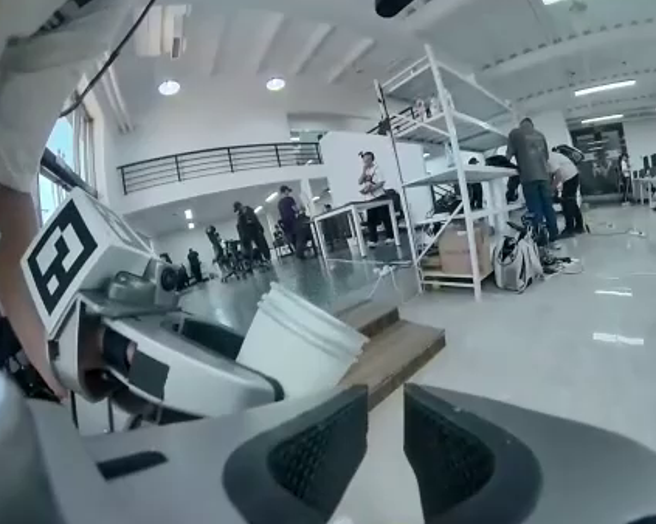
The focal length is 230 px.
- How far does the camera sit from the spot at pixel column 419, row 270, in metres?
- roughly 1.922 metres
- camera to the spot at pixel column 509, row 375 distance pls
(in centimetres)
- roughly 72.3 centimetres
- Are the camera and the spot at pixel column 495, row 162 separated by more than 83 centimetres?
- yes
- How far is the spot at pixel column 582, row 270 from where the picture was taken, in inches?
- roughly 47.4 inches
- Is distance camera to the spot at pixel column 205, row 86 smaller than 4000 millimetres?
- no
